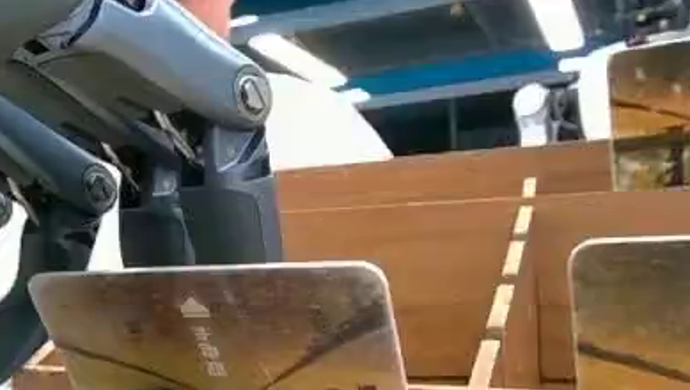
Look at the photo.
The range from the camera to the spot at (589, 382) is 10 cm.
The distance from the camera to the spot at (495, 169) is 27 cm.
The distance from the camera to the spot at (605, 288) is 10 cm.
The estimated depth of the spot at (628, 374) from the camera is 10 cm.
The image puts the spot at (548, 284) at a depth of 23 cm.
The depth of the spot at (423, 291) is 24 cm.
